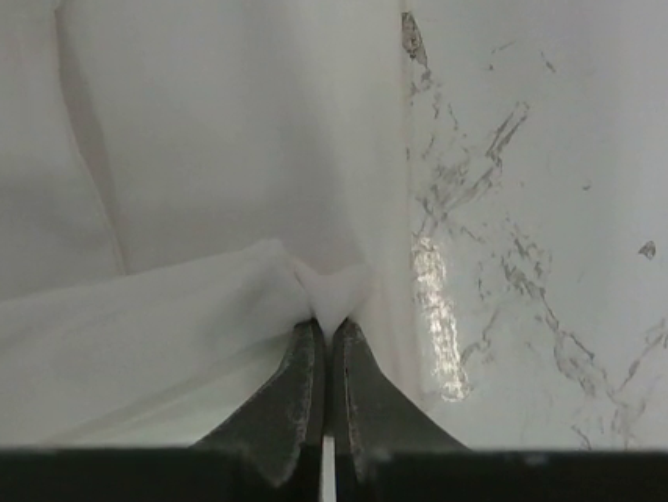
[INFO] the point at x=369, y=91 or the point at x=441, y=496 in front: The point at x=441, y=496.
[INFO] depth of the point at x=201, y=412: 164 millimetres.
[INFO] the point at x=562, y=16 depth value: 173 millimetres.
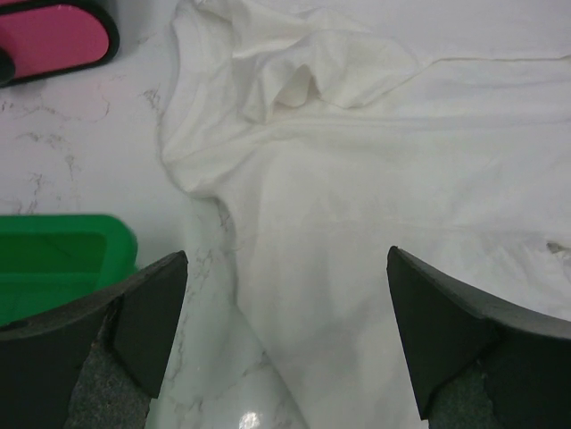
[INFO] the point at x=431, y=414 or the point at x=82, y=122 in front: The point at x=431, y=414.
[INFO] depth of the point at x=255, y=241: 234 millimetres.
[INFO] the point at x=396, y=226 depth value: 235 millimetres.
